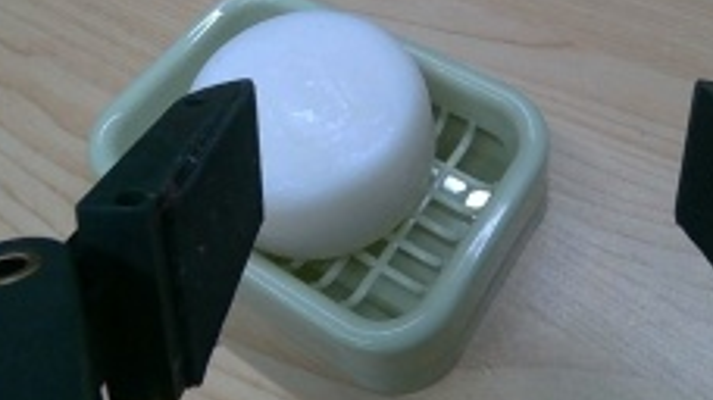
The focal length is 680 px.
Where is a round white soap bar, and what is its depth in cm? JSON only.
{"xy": [339, 82], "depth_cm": 17.4}
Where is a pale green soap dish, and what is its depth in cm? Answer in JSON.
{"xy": [386, 282], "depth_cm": 18.2}
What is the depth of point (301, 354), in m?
0.188
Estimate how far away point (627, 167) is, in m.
0.212
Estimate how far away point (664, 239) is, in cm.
19.7
